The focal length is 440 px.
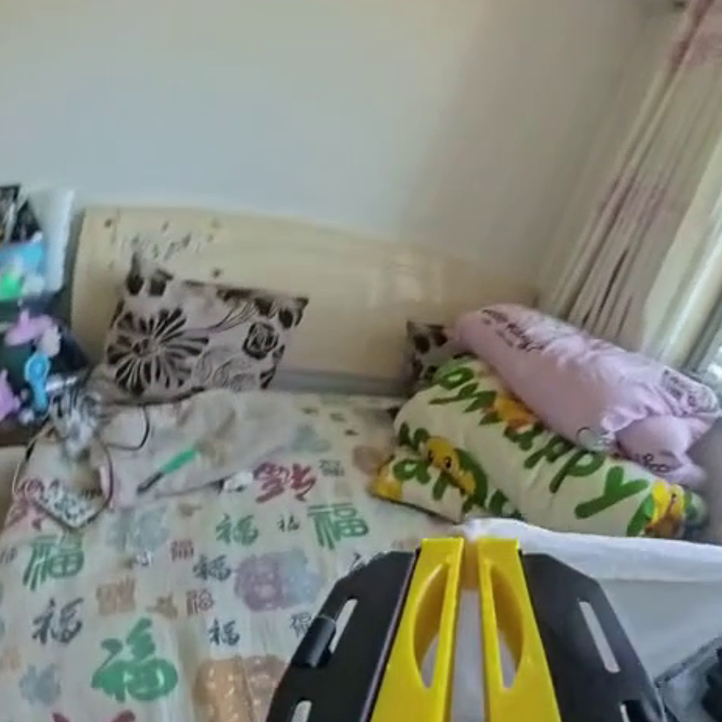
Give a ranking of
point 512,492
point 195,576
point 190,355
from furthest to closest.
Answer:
1. point 190,355
2. point 512,492
3. point 195,576

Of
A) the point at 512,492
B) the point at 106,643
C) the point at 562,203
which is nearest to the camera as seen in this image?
the point at 106,643

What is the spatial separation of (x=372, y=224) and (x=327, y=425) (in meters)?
0.699

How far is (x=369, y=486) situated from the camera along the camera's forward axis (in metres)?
1.076

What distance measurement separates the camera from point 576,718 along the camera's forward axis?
1.86 inches

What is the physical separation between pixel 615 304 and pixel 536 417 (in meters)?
0.554

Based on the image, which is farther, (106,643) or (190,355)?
(190,355)

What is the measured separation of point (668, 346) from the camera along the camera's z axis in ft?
3.726

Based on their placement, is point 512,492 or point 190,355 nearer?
point 512,492

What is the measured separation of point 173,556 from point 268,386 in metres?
0.711

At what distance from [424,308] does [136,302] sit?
0.939 metres

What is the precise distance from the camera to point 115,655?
0.514 metres

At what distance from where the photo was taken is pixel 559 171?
1.594 meters

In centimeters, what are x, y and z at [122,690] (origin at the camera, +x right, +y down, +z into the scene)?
(-37.7, 41.1, 46.2)

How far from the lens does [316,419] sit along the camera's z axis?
1.338 m

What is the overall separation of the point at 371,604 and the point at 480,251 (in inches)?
66.16

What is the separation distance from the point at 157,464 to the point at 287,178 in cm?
94.9

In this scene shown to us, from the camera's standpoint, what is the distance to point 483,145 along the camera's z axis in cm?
151.3

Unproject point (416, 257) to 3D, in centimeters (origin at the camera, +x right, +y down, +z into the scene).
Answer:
(18.0, -36.9, 157.2)

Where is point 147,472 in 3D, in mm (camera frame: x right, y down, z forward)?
(-490, 210, 928)

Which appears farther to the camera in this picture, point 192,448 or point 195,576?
point 192,448

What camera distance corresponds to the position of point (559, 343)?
3.632 ft

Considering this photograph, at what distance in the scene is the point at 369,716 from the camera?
57mm
